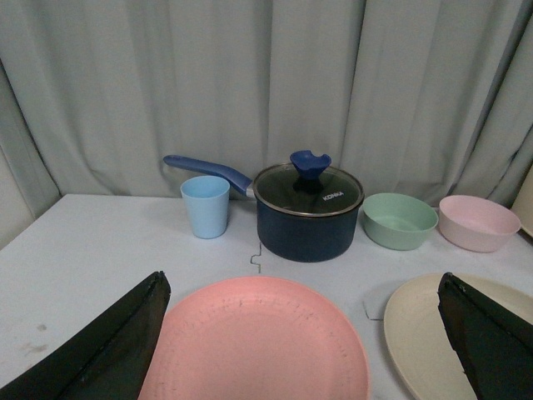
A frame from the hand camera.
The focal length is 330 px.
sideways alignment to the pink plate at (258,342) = left: 1.7 cm
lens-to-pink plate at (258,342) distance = 37.6 cm
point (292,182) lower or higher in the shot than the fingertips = higher
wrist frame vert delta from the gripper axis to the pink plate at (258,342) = down: 25.4 cm
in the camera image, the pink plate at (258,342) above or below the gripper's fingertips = below
